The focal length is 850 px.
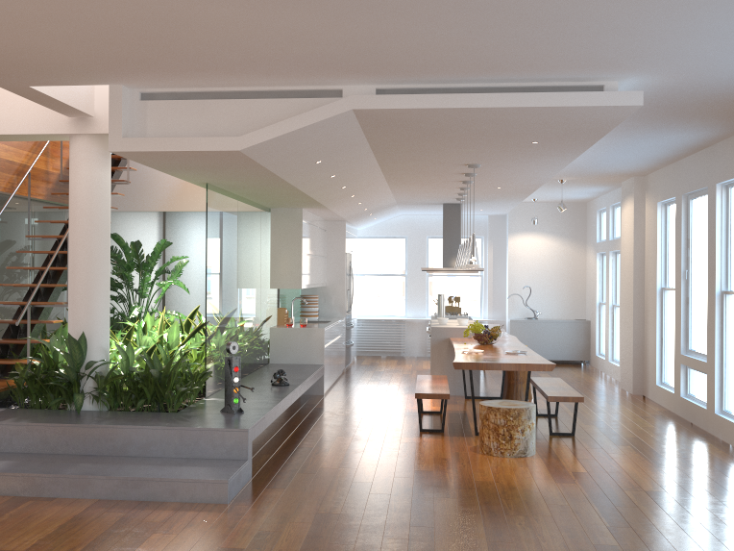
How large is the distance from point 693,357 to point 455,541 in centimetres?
495

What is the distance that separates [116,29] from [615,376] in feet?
31.8

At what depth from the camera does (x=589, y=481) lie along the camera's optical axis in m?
6.17

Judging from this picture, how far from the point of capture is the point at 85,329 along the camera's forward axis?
6.75 meters

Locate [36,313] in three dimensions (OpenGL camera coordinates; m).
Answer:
(-3.15, -0.36, -8.02)

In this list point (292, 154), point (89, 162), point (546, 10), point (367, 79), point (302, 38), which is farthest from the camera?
point (89, 162)

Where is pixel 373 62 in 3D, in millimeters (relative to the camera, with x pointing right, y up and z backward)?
(35, 1242, -4960)

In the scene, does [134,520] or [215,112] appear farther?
[215,112]

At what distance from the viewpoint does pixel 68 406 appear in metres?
6.81

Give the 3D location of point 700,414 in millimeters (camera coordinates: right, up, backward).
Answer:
(3250, -1357, -8418)

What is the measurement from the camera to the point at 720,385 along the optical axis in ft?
26.3

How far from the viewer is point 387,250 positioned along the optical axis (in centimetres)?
1551

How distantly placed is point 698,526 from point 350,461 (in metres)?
2.64

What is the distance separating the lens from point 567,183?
1149 cm

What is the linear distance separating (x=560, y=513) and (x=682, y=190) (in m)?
4.90

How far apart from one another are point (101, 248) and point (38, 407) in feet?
4.56

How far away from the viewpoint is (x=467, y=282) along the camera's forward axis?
50.4ft

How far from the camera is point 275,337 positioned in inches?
408

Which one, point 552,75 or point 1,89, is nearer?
point 552,75

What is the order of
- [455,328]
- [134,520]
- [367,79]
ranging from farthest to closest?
[455,328] > [367,79] > [134,520]

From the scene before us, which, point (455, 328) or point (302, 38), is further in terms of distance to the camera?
point (455, 328)

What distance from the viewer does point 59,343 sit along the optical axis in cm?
694

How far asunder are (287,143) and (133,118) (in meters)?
1.05
